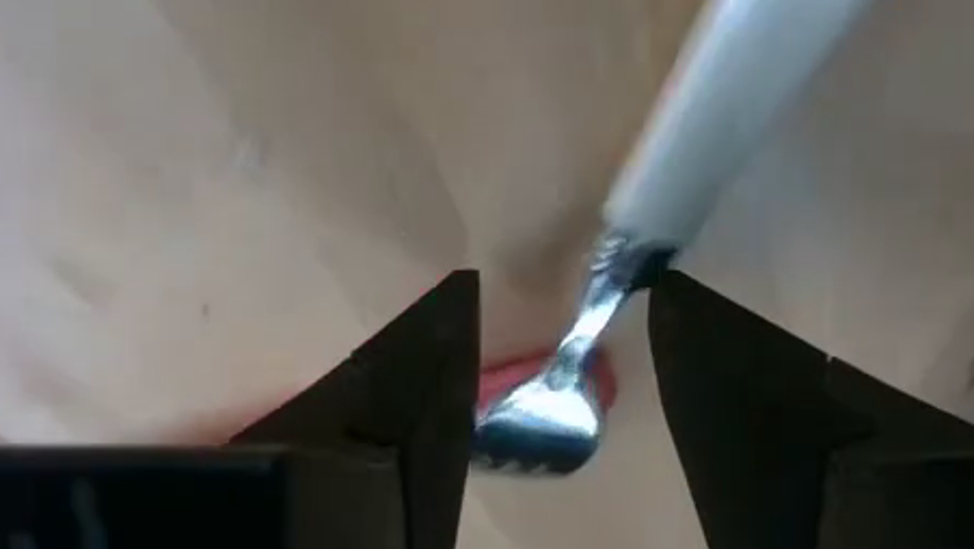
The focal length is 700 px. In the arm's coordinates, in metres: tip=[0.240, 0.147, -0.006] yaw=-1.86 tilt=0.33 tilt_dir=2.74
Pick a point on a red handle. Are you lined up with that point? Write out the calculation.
Red handle: at (517, 375)
Spot straight below the gripper: (573, 274)
Gap right in the picture: about -0.010 m
Gap up in the picture: about -0.021 m
Picture right, in the arm's axes = (cos(yaw), sin(yaw)) = (cos(-1.86), sin(-1.86)) = (-0.285, -0.958)
Picture up, in the arm's axes = (-sin(yaw), cos(yaw)) = (0.958, -0.285)
Move = gap right * picture right + gap up * picture up = -0.010 * (-0.285, -0.958) + (-0.021) * (0.958, -0.285) = (-0.017, 0.016) m
Goal = tip + move = (0.240, 0.147) + (-0.017, 0.016) = (0.223, 0.163) m
Distance to move = sqrt((-0.017)^2 + 0.016^2) = 0.023 m
Lined up (within 0.02 m)? 0.023 >= 0.02, so no
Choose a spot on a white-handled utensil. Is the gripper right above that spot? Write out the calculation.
White-handled utensil: at (789, 3)
Spot straight below the gripper: (573, 274)
Gap right in the picture: about 0.023 m
Gap up in the picture: about 0.050 m
Picture right, in the arm's axes = (cos(yaw), sin(yaw)) = (cos(-1.86), sin(-1.86)) = (-0.285, -0.958)
Picture up, in the arm's axes = (-sin(yaw), cos(yaw)) = (0.958, -0.285)
Move = gap right * picture right + gap up * picture up = 0.023 * (-0.285, -0.958) + 0.050 * (0.958, -0.285) = (0.041, -0.036) m
Goal = tip + move = (0.240, 0.147) + (0.041, -0.036) = (0.281, 0.111) m
Distance to move = sqrt(0.041^2 + (-0.036)^2) = 0.055 m
Lined up (within 0.02 m)? 0.055 >= 0.02, so no
